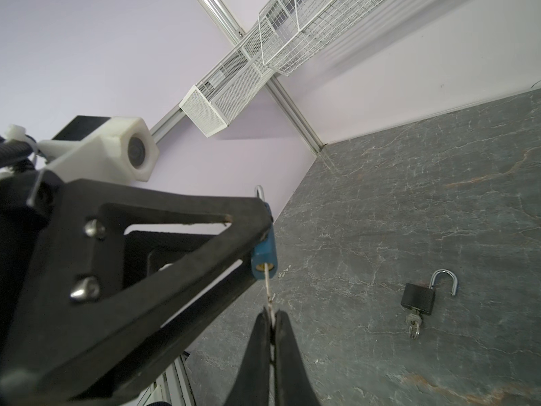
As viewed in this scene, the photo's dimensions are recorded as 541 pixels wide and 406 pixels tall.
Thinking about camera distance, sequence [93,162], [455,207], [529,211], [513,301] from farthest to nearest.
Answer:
1. [455,207]
2. [529,211]
3. [513,301]
4. [93,162]

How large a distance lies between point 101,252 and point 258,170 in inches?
25.63

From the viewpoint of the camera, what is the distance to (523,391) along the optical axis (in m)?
0.20

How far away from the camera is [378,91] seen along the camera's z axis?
563 mm

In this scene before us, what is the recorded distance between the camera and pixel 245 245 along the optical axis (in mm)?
88

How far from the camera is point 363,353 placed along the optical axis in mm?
303

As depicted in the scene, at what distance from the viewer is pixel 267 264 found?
9.7cm

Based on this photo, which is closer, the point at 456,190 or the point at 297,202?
the point at 456,190

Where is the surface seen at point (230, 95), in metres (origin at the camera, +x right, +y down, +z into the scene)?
(-0.088, -0.224, 0.498)

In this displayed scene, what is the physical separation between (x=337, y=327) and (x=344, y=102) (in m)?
0.54

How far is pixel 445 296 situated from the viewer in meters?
0.28

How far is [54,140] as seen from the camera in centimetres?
13.1

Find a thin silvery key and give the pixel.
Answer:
[269,288]

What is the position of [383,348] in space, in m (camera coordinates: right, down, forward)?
(0.142, 0.170, 0.291)

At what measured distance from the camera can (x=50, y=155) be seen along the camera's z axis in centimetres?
13.0

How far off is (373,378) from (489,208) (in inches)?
10.04

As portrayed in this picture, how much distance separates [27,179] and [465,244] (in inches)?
16.09

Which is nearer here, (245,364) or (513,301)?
(245,364)
